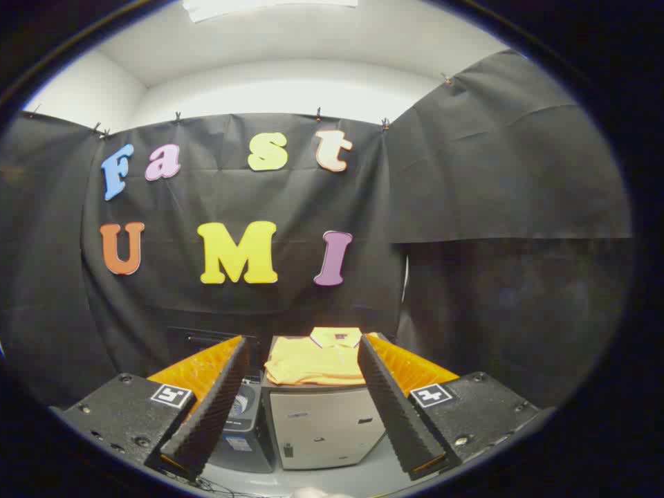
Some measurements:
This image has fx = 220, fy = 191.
Q1. how far away is point <233, 212> from point <277, 283>
[A] 27.0 in
[B] 16.4 in
A1. [B] 16.4 in

Q2. Checking: how far is point <317, 93> from point <376, 116>?
[A] 16.4 in
[B] 8.7 in
[C] 4.6 in
A2. [A] 16.4 in

Q3. Camera distance of point <254, 249>?
[A] 67.3 in
[B] 123.2 in
[C] 36.8 in
[D] 20.1 in
A3. [C] 36.8 in

Q4. Pick the farther one: point <317, 93> or point <325, 396>.
[A] point <317, 93>
[B] point <325, 396>
A4. [A] point <317, 93>

Q5. Measured from the camera, is point <376, 116> farther than point <277, 283>?
[A] Yes
[B] No
A5. [A] Yes

Q6. In this image, is point <233, 212> over 20 in away from the camera?
[A] No
[B] Yes
A6. [B] Yes

Q7. For this image, determine the depth of point <310, 209>.
[A] 65.7 in
[B] 24.4 in
[C] 40.0 in
[D] 14.8 in
A7. [C] 40.0 in

